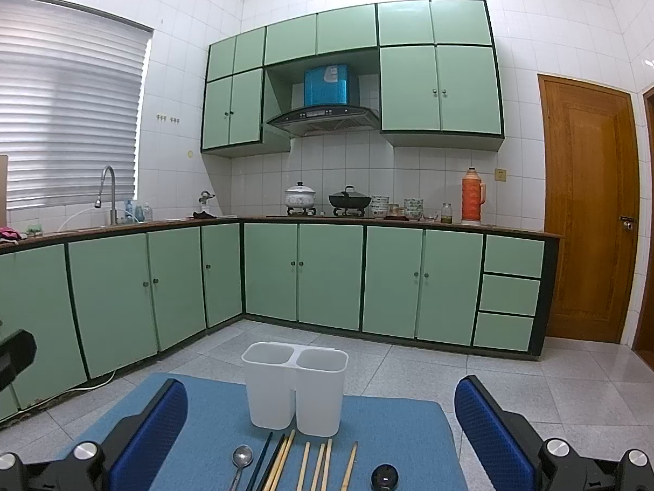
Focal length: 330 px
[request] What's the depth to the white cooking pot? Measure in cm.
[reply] 237.2 centimetres.
